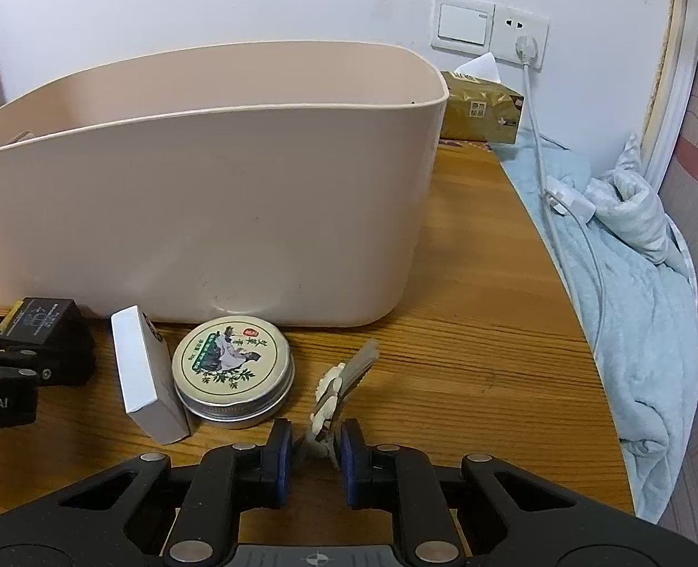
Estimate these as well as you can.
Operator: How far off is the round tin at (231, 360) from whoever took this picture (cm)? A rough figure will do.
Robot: I'd estimate 17 centimetres.
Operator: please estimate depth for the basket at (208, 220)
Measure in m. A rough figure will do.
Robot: That's 0.15 metres.
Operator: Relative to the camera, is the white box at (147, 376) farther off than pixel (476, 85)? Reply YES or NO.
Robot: NO
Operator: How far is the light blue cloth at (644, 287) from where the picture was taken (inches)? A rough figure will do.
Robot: The depth is 15 inches.
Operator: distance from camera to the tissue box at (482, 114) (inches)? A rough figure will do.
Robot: Estimated at 17 inches.
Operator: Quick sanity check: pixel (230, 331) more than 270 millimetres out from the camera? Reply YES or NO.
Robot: NO
